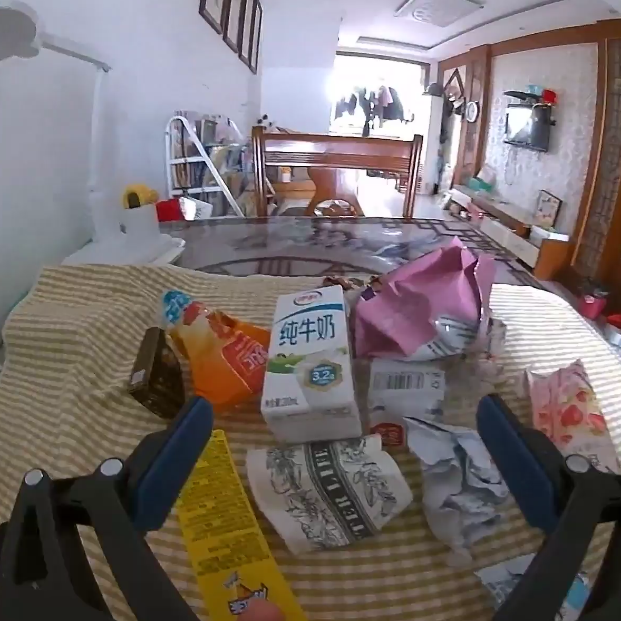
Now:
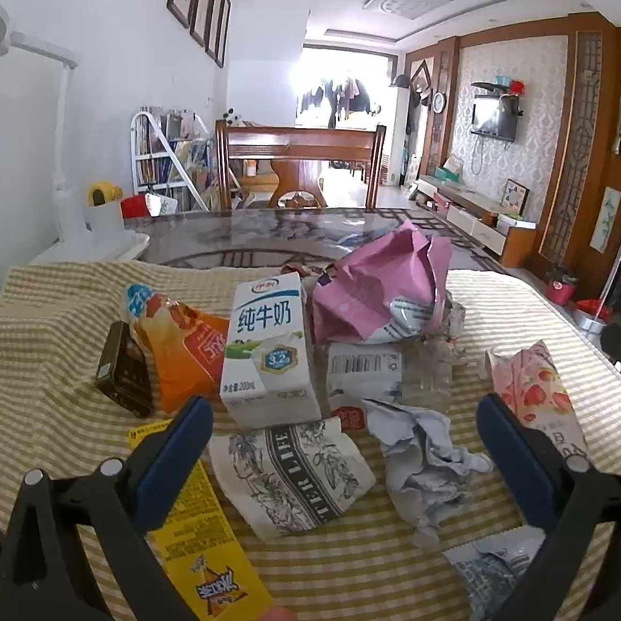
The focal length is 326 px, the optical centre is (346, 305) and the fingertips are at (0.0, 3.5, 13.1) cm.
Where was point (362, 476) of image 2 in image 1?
[400, 495]
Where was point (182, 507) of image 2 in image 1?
[218, 522]
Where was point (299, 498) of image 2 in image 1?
[335, 515]
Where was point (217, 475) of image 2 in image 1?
[253, 489]
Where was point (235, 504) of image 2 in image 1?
[270, 518]
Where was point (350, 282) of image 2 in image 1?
[396, 298]
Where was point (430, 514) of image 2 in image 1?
[466, 534]
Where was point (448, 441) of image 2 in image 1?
[487, 462]
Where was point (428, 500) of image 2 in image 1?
[465, 520]
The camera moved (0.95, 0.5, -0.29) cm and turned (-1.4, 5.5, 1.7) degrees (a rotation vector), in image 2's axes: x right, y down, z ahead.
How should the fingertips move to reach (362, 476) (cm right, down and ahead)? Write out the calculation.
Same point in image 1: (400, 495)
Lens distortion: too large to triangulate
Depth ≈ 16.9 cm
Right of the camera ≈ 0.9 cm
Down from the camera ≈ 9.9 cm
Offset = (right, down, depth) - fingertips = (0.9, 9.9, 16.9) - (0.0, 3.5, 13.1) = (0.9, 6.4, 3.8) cm
Between the fingers? no
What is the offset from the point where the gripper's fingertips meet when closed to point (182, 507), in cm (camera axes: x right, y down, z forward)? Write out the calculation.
Same point in image 1: (218, 522)
Lens distortion: too large to triangulate
Depth ≈ 11.7 cm
Right of the camera ≈ -7.7 cm
Down from the camera ≈ 9.5 cm
Offset = (right, down, depth) - fingertips = (-7.7, 9.5, 11.7) - (0.0, 3.5, 13.1) = (-7.7, 6.0, -1.4) cm
Between the fingers? no
